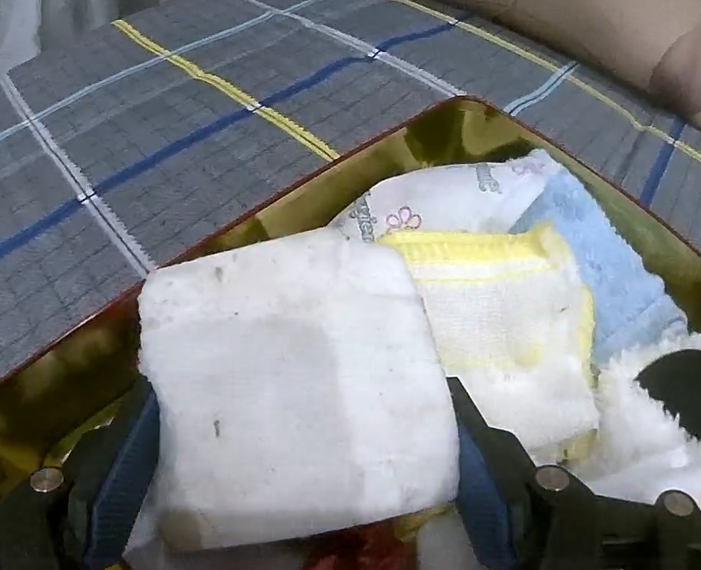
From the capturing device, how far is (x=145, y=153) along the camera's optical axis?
0.23 meters

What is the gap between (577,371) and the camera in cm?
11.7

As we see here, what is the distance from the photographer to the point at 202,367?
102 millimetres

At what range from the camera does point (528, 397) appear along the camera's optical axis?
0.366 ft

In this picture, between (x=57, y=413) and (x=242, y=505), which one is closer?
(x=242, y=505)

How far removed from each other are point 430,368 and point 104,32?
379 mm

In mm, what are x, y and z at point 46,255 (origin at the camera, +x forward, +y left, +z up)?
(182, 137, 12)

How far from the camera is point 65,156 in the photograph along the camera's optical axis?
0.22m

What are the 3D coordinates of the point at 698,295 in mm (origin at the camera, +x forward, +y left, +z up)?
(165, -152, -7)

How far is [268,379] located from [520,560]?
0.209ft

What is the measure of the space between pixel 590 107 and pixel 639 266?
185 mm

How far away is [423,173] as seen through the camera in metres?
0.17

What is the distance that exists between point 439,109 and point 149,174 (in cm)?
14.4

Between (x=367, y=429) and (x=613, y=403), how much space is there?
0.07 m

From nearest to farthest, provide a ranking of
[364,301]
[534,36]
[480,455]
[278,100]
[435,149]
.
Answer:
[480,455] → [364,301] → [435,149] → [278,100] → [534,36]

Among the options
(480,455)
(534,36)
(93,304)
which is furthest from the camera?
(534,36)

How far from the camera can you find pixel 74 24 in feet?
1.91

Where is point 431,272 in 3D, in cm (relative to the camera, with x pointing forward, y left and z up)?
(12.1, -2.1, 0.3)

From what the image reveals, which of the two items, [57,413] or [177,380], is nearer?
[177,380]

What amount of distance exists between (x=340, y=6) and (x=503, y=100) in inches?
6.84

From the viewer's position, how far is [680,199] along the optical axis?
25.1 cm

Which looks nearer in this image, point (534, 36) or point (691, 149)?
point (691, 149)

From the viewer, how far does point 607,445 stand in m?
0.11
